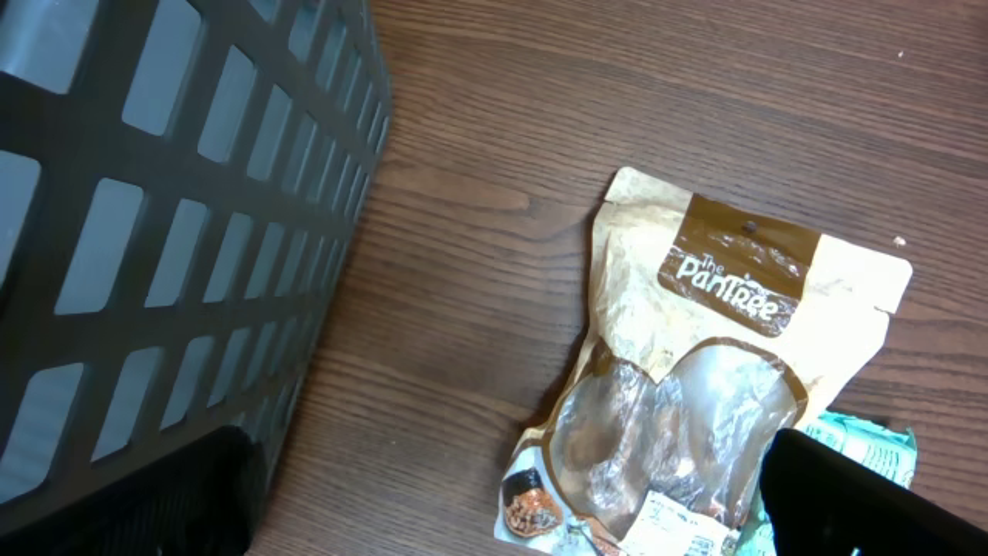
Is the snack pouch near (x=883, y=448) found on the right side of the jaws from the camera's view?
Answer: yes
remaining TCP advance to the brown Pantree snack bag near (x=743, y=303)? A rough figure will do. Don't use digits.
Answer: sixteen centimetres
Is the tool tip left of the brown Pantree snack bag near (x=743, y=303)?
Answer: yes
